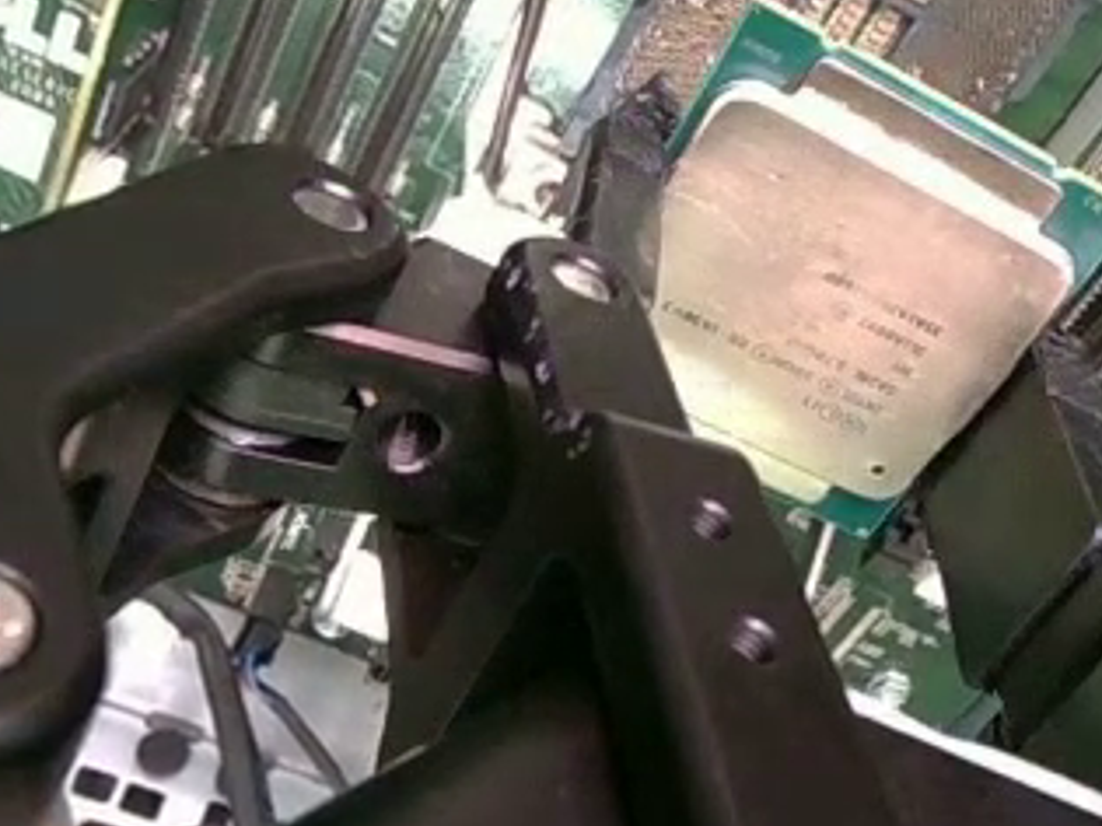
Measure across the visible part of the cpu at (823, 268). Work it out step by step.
Physical size: about 4.4 cm
Opposite edges: (666, 176), (1007, 377)
Size in the image = sqrt((1007 - 666)^2 + (377 - 176)^2) = 396 px
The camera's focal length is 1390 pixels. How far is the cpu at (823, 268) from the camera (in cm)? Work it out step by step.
Distance = focal length * physical size / size in the image = 1390 * 4.4 / 396 = 15.4 cm
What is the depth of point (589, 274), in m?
0.118
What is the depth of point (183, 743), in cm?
28.8
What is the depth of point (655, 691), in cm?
7.4
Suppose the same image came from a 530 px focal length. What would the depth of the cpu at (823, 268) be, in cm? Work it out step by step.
Distance = focal length * physical size / size in the image = 530 * 4.4 / 396 = 5.9 cm
